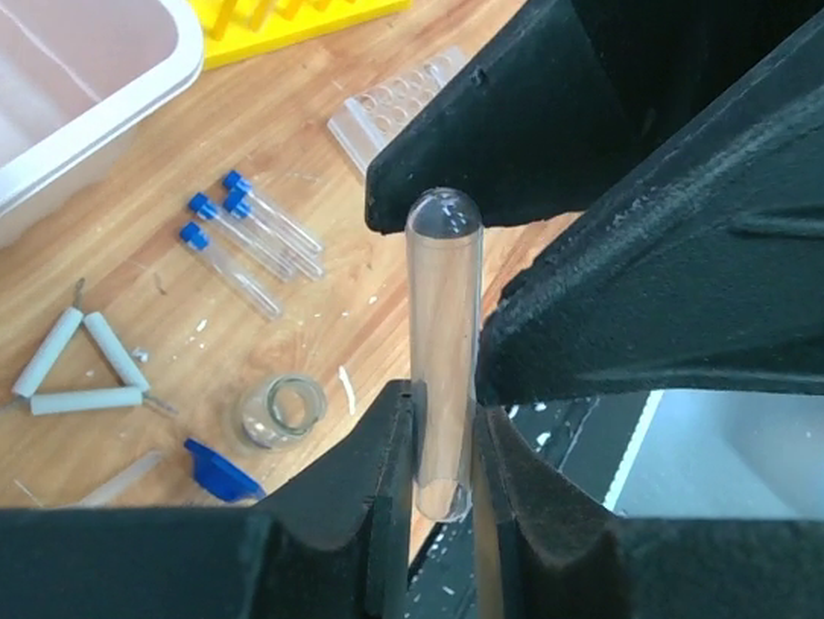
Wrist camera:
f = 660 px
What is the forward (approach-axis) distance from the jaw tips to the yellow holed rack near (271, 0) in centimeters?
roughly 37.5 cm
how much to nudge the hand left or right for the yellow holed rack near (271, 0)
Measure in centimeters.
12.8 cm to the left
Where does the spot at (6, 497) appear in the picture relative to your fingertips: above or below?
below
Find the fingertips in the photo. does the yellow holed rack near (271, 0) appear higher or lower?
higher
